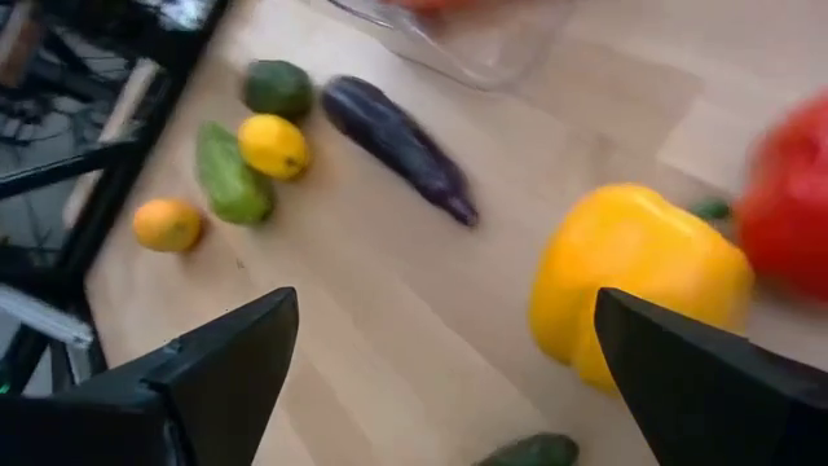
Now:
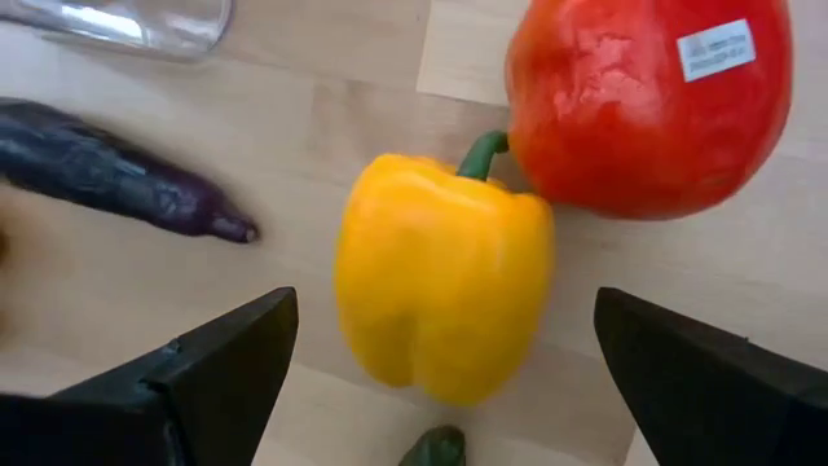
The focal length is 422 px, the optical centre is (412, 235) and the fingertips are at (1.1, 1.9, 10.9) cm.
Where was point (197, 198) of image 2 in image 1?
[447, 179]
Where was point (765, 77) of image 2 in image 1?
out of view
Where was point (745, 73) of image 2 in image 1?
out of view
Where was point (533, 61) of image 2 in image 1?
[783, 144]
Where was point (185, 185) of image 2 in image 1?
[443, 167]
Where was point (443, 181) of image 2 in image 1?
[665, 208]
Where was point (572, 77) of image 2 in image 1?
[815, 165]
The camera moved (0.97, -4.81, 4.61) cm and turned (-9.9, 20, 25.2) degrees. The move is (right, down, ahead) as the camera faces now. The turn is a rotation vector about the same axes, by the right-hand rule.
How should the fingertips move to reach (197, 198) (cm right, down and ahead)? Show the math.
In image 1: (447, 179)
Lens distortion: small
Corrected for the turn = (447, 179) rotated by (9.9, -20, -25.2) degrees = (253, 123)
Disparity in y = 123 - 198 = -75 px
Pixels from centre = 123 - 235 = -112 px
Depth = (focal length * move down - pixels from centre * move ahead) / disparity = (422 * (-4.81) - (-112) * 4.61) / (-75) = (-2029.82 - (-516.32)) / (-75) = -1513.5 / (-75) = 20.2 cm
Right of the camera = (x - centre x) * depth / focal length = (197 - 412) * 20.2 / 422 = -10.3 cm
Down from the camera = (y - centre y) * depth / focal length = (198 - 235) * 20.2 / 422 = -1.8 cm
Offset = (right, down, depth) - fingertips = (-10.3, -1.8, 20.2) - (1.1, 1.9, 10.9) = (-11.4, -3.7, 9.3) cm
If I closed now, would that point be between the fingertips? no
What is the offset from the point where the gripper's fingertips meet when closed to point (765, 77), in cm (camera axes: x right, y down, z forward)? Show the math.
In image 1: out of view, so can't triangulate
Estimated depth ≈ 9.8 cm
Right of the camera ≈ 8.3 cm
Down from the camera ≈ -3.8 cm
Offset = (right, down, depth) - fingertips = (8.3, -3.8, 9.8) - (1.1, 1.9, 10.9) = (7.2, -5.7, -1.1) cm
If I closed now, would that point be between the fingertips? no
